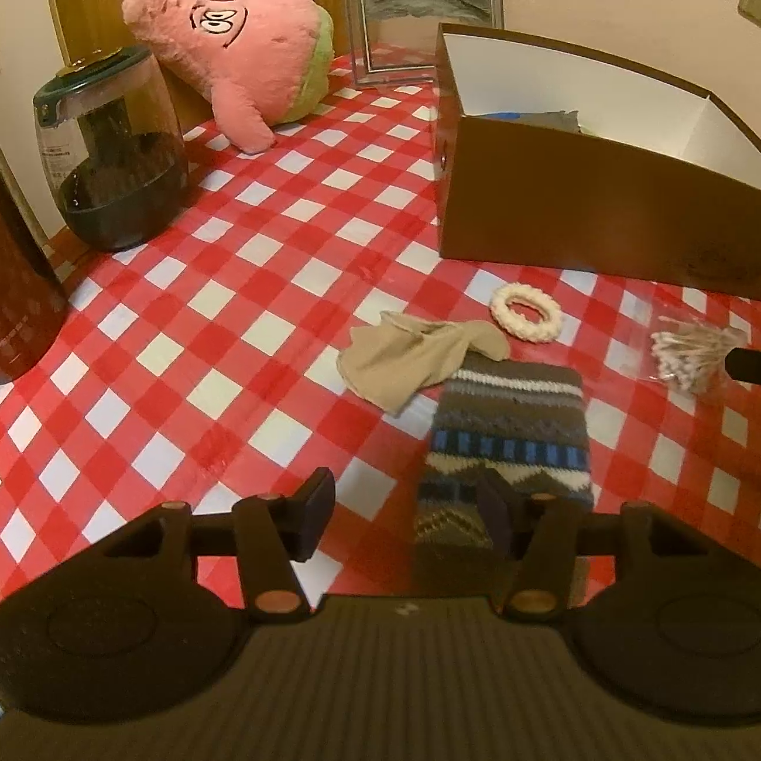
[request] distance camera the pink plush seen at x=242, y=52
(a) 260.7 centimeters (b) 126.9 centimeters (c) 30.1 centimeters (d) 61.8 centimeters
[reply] (c)
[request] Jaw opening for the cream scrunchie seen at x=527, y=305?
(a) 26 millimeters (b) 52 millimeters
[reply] (b)
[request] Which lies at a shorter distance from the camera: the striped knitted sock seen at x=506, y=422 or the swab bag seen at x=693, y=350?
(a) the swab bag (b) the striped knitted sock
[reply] (b)
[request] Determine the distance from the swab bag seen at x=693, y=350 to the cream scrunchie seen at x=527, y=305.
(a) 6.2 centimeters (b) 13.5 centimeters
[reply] (b)
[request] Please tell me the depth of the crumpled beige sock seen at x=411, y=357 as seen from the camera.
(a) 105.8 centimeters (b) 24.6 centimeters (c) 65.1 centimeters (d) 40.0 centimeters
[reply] (b)
